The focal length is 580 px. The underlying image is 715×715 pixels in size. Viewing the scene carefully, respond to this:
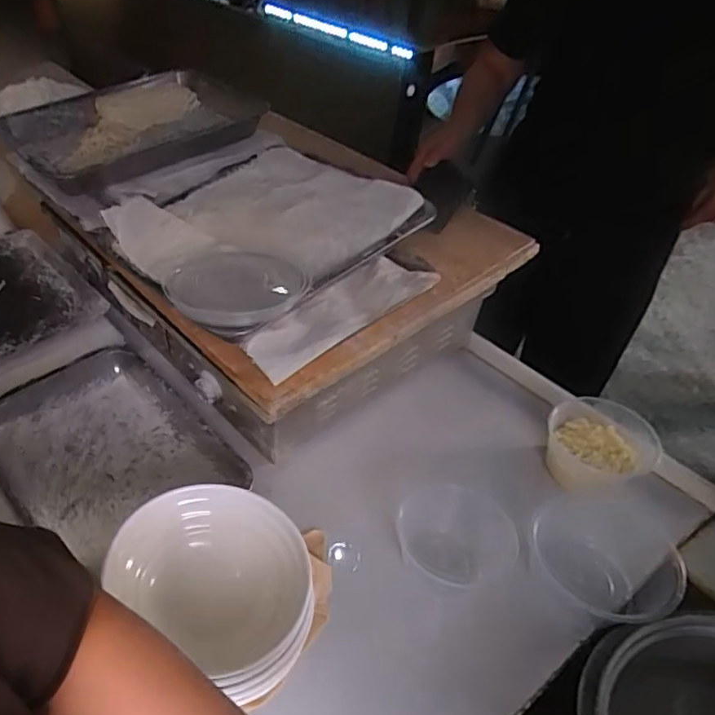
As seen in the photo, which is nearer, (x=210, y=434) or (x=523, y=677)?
(x=523, y=677)

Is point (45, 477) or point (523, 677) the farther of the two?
point (45, 477)

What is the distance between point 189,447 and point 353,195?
17.82 inches

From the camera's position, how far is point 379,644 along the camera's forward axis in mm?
699

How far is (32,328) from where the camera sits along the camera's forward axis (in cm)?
89.5

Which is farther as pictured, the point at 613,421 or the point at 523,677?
the point at 613,421

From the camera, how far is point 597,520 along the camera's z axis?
0.858m

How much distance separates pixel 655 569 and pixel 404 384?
45.3 cm

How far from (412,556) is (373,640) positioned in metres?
0.115

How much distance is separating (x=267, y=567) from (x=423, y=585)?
22.9cm

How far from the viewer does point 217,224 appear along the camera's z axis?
837 millimetres

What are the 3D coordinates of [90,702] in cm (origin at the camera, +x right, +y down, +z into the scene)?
(-16.7, 21.7, 32.0)

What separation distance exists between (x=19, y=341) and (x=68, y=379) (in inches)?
4.04

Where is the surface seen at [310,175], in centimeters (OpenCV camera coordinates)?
(-8.4, -27.4, 92.4)

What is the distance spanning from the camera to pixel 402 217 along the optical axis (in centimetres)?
83.4

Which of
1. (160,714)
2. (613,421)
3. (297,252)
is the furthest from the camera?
(613,421)

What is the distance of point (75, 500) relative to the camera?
2.577ft

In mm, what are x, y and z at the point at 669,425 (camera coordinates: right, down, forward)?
(1067, 260, 2297)

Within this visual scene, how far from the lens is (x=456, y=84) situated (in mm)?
1415

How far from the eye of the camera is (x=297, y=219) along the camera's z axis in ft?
2.817

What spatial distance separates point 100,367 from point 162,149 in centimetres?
37.6

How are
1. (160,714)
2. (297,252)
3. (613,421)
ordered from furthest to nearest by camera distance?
(613,421) > (297,252) > (160,714)

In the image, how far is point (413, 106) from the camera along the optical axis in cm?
149.9
